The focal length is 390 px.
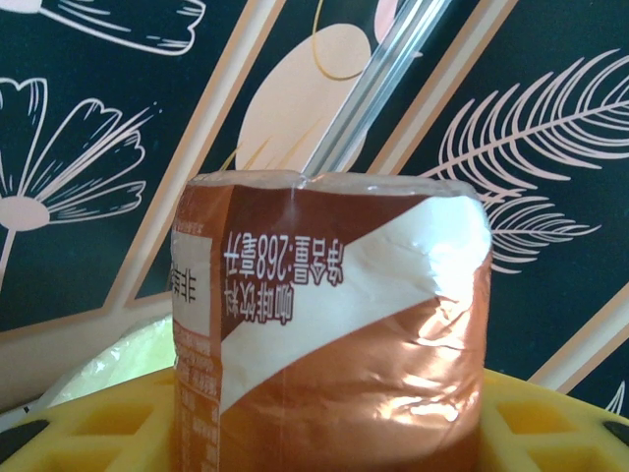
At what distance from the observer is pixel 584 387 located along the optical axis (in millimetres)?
490

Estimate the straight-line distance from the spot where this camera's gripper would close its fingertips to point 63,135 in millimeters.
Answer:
286

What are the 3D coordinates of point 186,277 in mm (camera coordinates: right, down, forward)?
(-20, 6, 62)

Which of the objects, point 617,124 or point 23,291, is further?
point 617,124

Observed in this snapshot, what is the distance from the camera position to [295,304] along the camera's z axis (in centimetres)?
5.6

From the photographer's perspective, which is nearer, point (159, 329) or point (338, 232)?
point (338, 232)

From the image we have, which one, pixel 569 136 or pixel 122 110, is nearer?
pixel 122 110

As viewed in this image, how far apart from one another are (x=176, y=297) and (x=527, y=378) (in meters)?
0.58

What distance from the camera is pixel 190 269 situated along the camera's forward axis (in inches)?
2.40

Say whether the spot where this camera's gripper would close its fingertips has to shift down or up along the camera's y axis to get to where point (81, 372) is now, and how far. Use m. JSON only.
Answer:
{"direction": "down", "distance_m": 0.022}

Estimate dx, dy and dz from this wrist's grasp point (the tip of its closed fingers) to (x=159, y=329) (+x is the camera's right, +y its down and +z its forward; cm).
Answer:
(-8.4, 1.5, 11.6)

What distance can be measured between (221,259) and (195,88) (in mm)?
334

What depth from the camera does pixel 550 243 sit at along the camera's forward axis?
1.622ft

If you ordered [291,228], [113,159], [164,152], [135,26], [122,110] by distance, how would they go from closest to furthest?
[291,228]
[135,26]
[122,110]
[113,159]
[164,152]

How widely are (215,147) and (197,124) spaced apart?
4.3 cm

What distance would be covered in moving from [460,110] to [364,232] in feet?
1.77

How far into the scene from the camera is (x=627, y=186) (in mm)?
451

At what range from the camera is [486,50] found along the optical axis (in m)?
0.50

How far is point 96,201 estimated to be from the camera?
0.34 metres

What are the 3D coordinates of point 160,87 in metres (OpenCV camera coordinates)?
(-0.126, -0.125, 0.319)

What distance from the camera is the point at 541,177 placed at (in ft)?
1.61

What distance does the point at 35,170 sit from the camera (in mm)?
284

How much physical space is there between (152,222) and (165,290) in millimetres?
141

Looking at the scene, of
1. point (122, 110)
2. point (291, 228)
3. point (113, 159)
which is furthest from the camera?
point (113, 159)

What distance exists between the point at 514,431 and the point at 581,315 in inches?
20.49

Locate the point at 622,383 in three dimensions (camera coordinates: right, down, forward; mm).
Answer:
(379, 177, 471)

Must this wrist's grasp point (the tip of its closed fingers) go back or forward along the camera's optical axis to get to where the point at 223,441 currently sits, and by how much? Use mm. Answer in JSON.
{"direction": "back", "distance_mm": 36}
